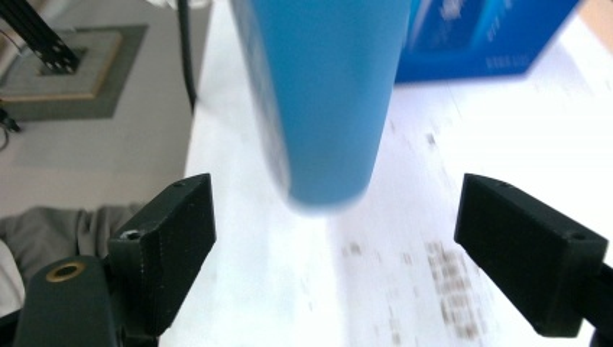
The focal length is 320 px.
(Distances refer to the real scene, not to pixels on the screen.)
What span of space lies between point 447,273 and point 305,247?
0.120m

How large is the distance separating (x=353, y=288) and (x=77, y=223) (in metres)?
0.368

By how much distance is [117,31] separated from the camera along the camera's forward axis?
1531mm

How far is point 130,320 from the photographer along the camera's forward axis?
68 millimetres

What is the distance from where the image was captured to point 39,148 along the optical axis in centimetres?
120.1

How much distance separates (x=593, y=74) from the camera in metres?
0.363

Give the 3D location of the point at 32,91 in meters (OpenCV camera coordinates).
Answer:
(-1.152, -0.343, 1.315)

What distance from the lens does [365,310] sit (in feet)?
0.815

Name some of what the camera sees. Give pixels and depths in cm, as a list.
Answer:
- blue box (480,44): 32.3 cm

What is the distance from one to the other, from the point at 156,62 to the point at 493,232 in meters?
1.578

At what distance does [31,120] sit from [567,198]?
1696 millimetres

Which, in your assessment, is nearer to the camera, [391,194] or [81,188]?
[391,194]

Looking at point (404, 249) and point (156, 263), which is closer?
point (156, 263)

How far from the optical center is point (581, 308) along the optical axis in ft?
0.221

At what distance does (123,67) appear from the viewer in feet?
4.575

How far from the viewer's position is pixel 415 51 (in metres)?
0.326

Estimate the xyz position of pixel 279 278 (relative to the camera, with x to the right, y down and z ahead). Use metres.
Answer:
(-0.022, 0.089, 0.265)

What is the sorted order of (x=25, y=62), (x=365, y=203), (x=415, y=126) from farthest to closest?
1. (x=25, y=62)
2. (x=415, y=126)
3. (x=365, y=203)
